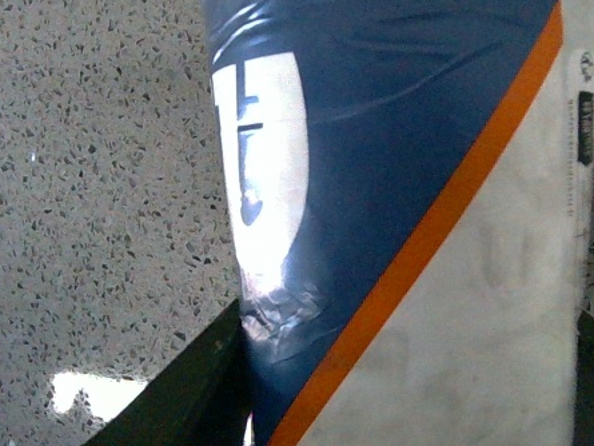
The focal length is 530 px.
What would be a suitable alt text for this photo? A close-up of a shiny blue, orange and white package above a speckled grey surface.
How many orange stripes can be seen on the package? Just one
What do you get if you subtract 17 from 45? It's 28
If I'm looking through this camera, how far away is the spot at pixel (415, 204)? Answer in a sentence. The spot at pixel (415, 204) appears at a camera distance of 6.9 cm.
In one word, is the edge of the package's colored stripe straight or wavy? Straight
